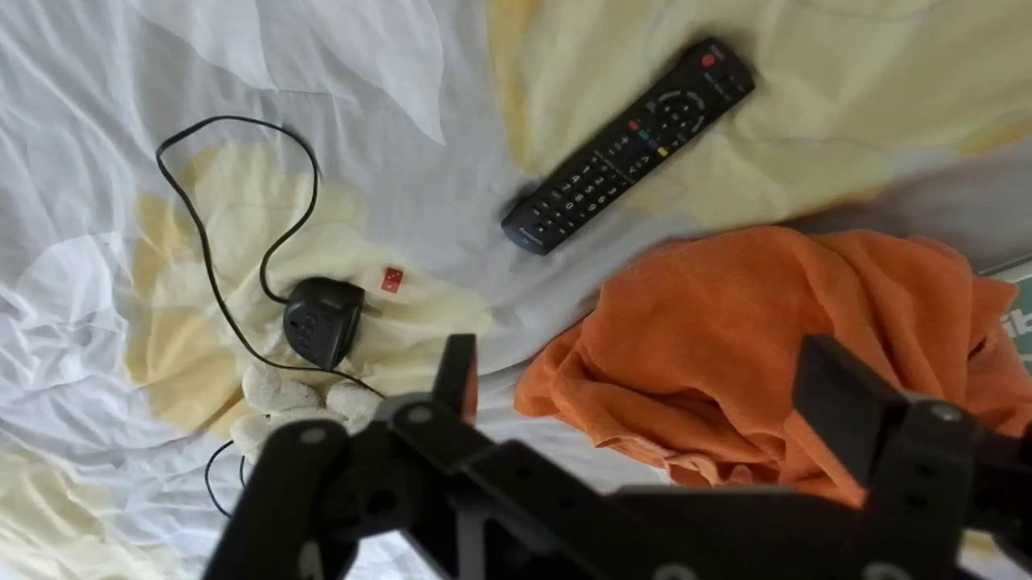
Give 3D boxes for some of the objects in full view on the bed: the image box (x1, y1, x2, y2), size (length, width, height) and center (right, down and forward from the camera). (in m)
black remote control: [501, 38, 755, 255]; [0.204, 0.048, 0.019]; [0.074, -0.097, 0.437] m
black power adapter: [283, 277, 364, 370]; [0.086, 0.071, 0.024]; [-0.187, 0.028, 0.574] m

